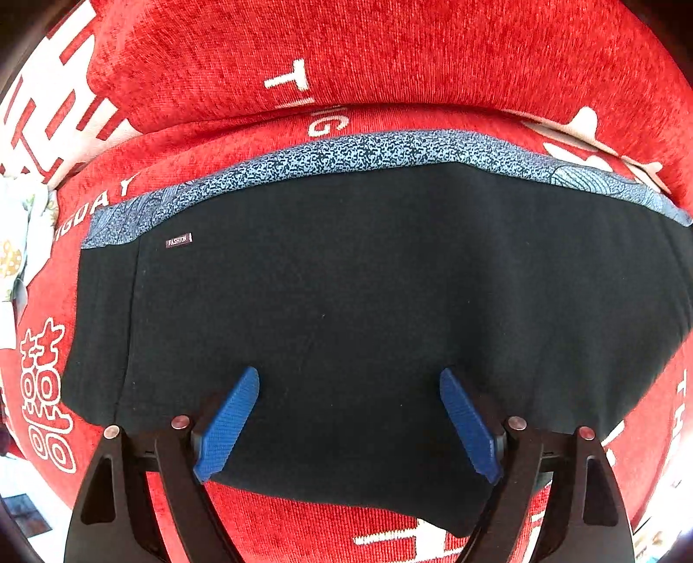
Q: Give me the direct distance from the surface at [311, 240] to the blue speckled waistband near [368, 152]. I need it in inches. Digits only.
A: 2.4
Q: Need depth of the surface at [227, 115] from the camera. I need it in inches. Digits only.
A: 6.3
Q: How far does the surface at [351, 214] sit from the black pants near [347, 295]? I need it in inches. Digits only.
A: 1.7
Q: Compute the depth of the black pants near [347, 295] in camera coordinates. I need it in inches. Digits only.
A: 5.0
